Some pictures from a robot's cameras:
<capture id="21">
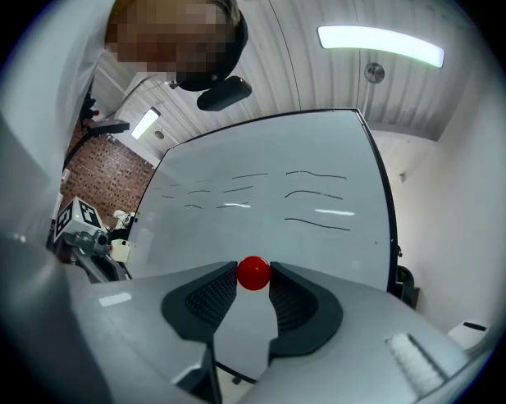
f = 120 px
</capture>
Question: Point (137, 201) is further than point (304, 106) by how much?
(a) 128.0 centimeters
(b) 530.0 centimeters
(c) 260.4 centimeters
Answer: a

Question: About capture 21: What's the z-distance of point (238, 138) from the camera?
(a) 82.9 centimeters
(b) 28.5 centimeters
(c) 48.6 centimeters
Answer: c

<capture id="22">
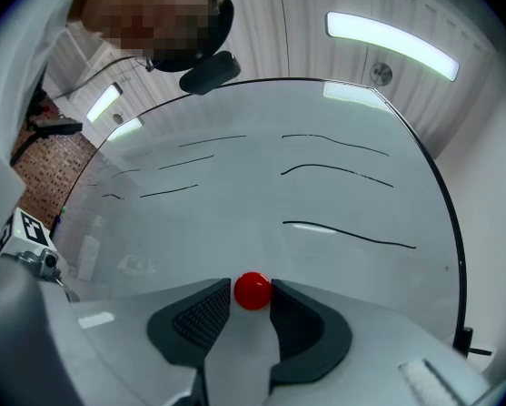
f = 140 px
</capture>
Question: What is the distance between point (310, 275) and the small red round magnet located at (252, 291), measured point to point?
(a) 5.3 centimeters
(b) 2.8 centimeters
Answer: a

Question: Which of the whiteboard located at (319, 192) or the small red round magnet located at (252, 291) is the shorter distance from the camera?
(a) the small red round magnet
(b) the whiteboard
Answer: a

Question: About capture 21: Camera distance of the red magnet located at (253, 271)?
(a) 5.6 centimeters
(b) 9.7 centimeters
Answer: b

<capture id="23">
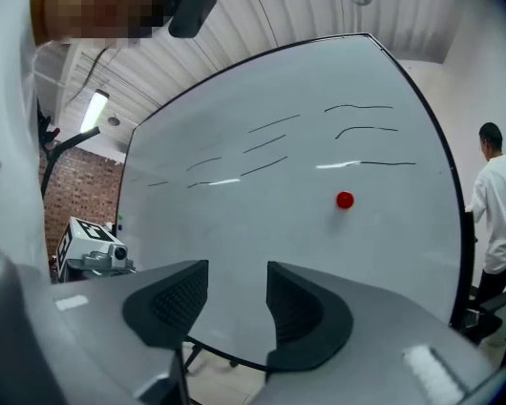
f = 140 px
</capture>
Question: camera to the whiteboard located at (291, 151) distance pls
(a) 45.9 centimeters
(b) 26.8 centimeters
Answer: b

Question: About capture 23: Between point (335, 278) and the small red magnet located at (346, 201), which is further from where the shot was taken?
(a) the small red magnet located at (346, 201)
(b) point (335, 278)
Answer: a

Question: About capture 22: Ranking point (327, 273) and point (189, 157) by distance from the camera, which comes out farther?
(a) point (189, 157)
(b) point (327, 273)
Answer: a

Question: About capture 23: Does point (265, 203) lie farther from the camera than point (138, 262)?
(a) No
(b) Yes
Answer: a

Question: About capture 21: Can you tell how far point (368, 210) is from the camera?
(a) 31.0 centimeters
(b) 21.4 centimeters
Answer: b

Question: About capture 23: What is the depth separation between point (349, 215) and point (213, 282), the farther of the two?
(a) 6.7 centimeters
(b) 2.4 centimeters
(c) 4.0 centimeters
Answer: a

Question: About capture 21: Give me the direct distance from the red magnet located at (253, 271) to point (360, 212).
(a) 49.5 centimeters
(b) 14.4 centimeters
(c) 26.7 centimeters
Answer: c

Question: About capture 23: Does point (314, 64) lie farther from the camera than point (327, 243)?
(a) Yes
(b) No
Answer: a

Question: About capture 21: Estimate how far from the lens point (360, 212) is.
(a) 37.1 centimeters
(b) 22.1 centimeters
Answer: b

